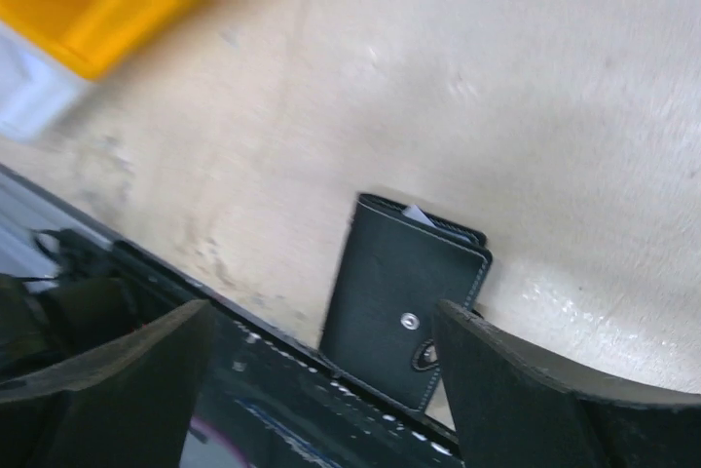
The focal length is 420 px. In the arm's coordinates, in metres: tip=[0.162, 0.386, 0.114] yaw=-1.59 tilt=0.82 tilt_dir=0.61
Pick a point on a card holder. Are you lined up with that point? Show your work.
Card holder: pixel (413, 263)
Going straight down, the gripper lands at: (411, 263)
Gap right in the picture ≈ 0.001 m
Gap up in the picture ≈ 0.000 m
Picture right, in the arm's axes = (cos(yaw), sin(yaw)) = (cos(-1.59), sin(-1.59)) = (-0.019, -1.000)
Picture up, in the arm's axes = (-sin(yaw), cos(yaw)) = (1.000, -0.019)
Move = gap right × picture right + gap up × picture up = 0.001 × (-0.019, -1.000) + 0.000 × (1.000, -0.019) = (0.000, -0.001) m
Goal = tip + move = (0.162, 0.386) + (0.000, -0.001) = (0.162, 0.385) m
Distance to move = √(0.000² + (-0.001)²) = 0.001 m
Lined up (within 0.02 m)? 0.001 < 0.02, so yes
